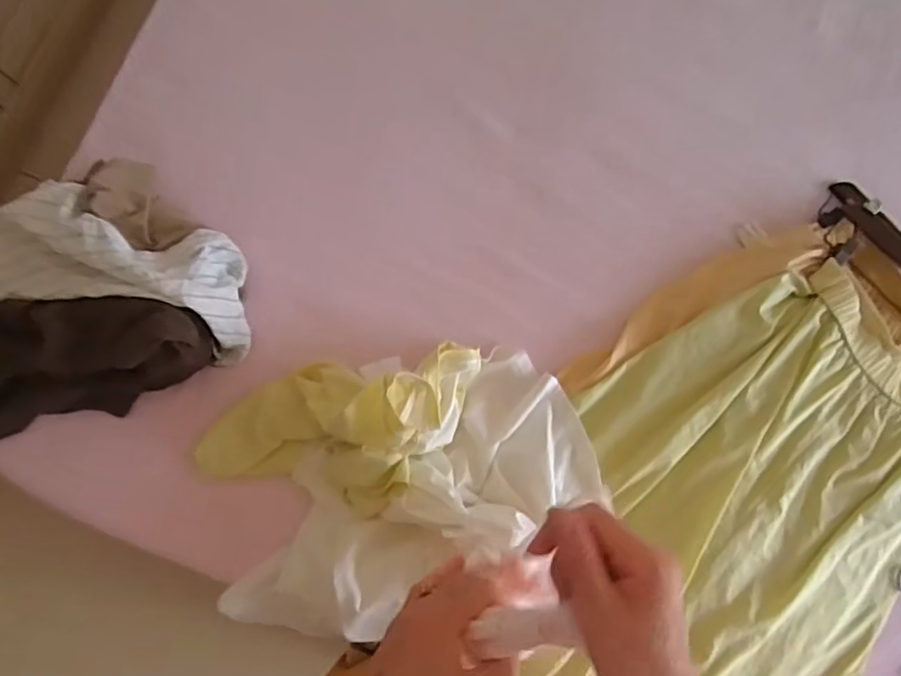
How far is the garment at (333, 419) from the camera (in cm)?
70.5
